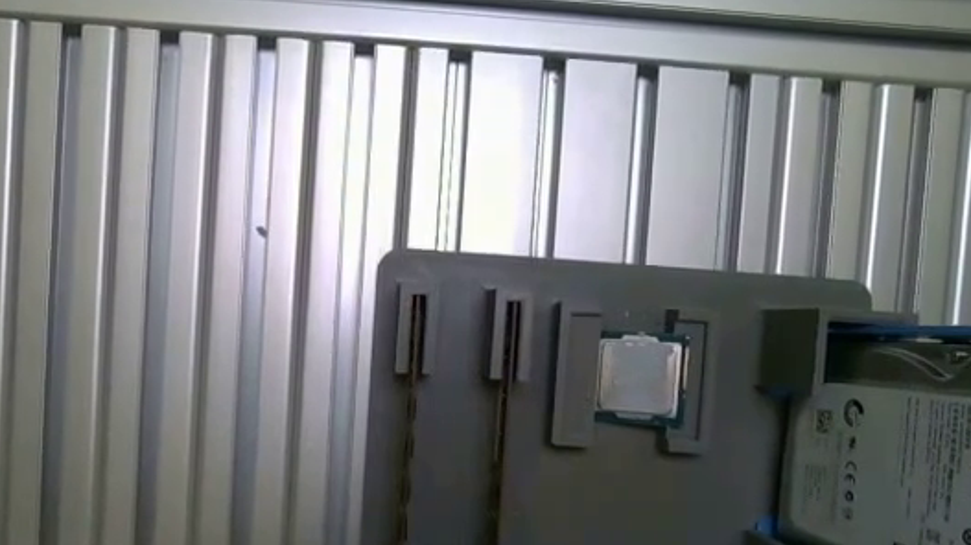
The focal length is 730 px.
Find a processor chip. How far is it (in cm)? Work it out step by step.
Location: (640, 367)
Endpoints: (597, 374), (683, 381)
Size in the image = √((683 − 597)² + (381 − 374)²) = 86 px
Physical size ≈ 3.4 cm
Distance from the camera = focal length × physical size / size in the image = 730 × 3.4 / 86 = 28.9 cm
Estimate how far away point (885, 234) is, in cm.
30.5
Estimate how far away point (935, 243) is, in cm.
30.6
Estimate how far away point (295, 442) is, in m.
0.302
